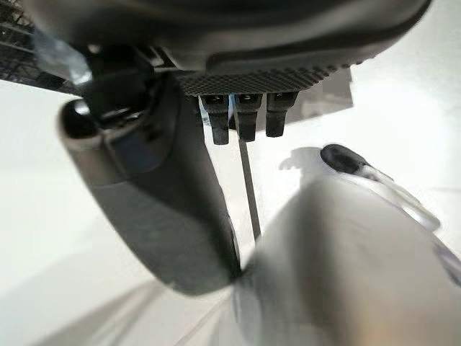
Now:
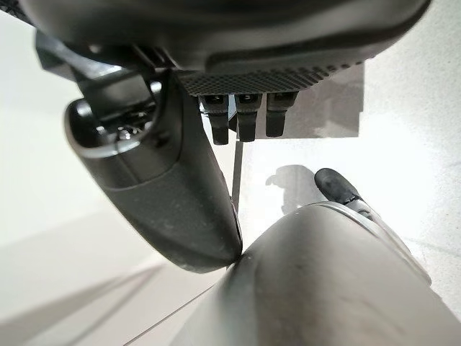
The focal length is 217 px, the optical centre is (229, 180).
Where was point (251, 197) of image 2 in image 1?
[265, 188]
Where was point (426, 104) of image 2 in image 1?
[413, 59]
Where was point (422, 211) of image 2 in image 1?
[432, 163]
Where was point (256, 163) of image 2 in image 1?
[263, 154]
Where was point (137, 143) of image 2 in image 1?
moved
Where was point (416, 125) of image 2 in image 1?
[407, 82]
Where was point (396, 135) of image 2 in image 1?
[390, 97]
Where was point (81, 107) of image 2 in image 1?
on the gripper
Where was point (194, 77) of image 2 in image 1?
on the gripper
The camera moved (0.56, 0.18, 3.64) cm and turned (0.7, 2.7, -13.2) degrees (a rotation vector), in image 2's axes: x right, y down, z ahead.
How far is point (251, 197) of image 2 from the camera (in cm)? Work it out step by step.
Same point in image 1: (265, 188)
Lens distortion: small
Corrected for the turn = (265, 188) rotated by (-0.7, -2.7, 13.2) degrees = (252, 197)
Parallax in x = 252 − 251 = 1 px, too small to triangulate
Depth ≈ 72.9 cm
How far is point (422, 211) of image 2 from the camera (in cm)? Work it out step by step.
Same point in image 1: (432, 163)
Lens distortion: small
Corrected for the turn = (432, 163) rotated by (-0.7, -2.7, 13.2) degrees = (412, 210)
Parallax in x = 412 − 422 = -10 px
Pixels from centre = 412 − 229 = 183 px
Depth = (focal length × move right − pixels from centre × move ahead) ÷ parallax = (217 × 0.56 − 183 × 3.64) ÷ (-10) = (121.52 − 666.12) ÷ (-10) = -544.6 ÷ (-10) = 54.5 cm
